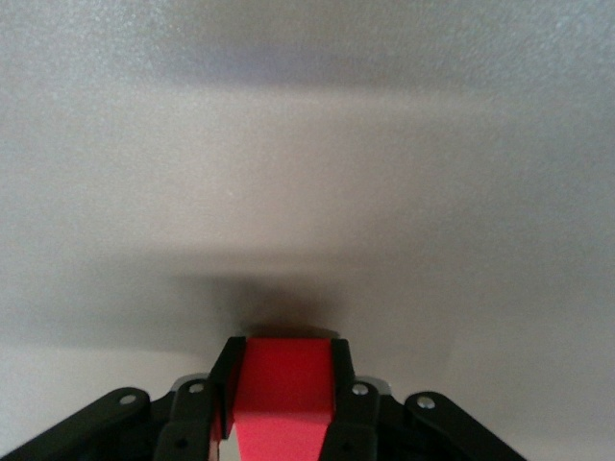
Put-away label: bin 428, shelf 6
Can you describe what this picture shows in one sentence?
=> A black two-fingered gripper holds a red block in front of a plain, shiny grey surface.
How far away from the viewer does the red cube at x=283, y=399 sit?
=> The camera is separated from the red cube at x=283, y=399 by 12.1 centimetres.
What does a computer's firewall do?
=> Blocks unwanted network traffic
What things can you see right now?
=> I can see a red block, black gripper fingers with screws, and a grey surface.
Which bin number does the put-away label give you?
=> The label gives bin 428.
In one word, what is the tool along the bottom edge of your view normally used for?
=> Gripping
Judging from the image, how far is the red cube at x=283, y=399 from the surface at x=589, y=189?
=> The direct distance between the red cube at x=283, y=399 and the surface at x=589, y=189 works out to 12.0 centimetres.
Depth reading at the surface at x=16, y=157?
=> The depth of the surface at x=16, y=157 is 11.8 centimetres.
